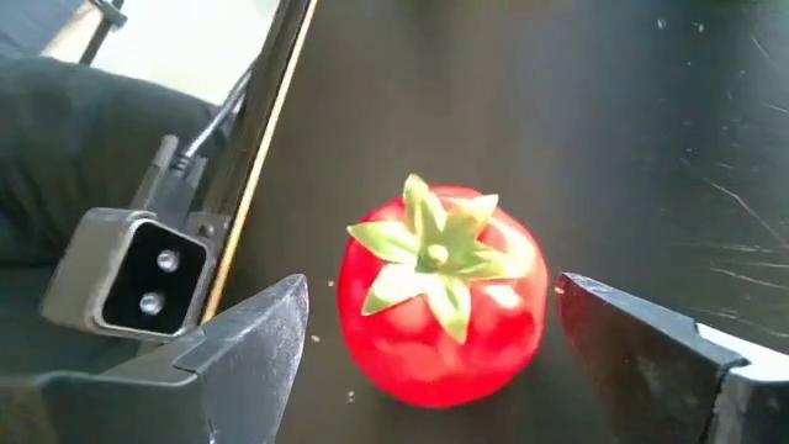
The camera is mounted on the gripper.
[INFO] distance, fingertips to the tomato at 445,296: 0.4 cm.
